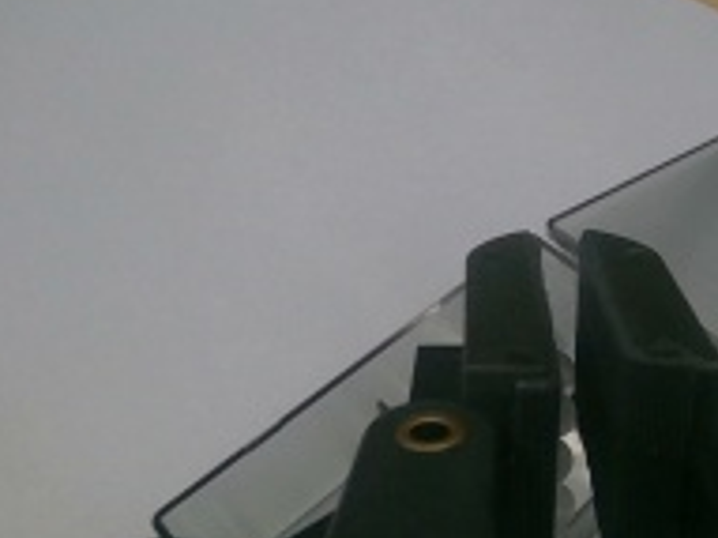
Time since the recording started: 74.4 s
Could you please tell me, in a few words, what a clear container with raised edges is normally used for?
Holding or storing small items.
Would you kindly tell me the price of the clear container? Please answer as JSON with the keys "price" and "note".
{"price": null, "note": "The price can't be told from the photo."}
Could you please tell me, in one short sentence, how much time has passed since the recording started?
It has been 74.4 s since the recording started.
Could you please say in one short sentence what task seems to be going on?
A gripper seems to be reaching over a clear container, perhaps to pick up something inside it.
depth check: point column 569, row 148 vs the box at column 280, row 457, which is farther
point column 569, row 148
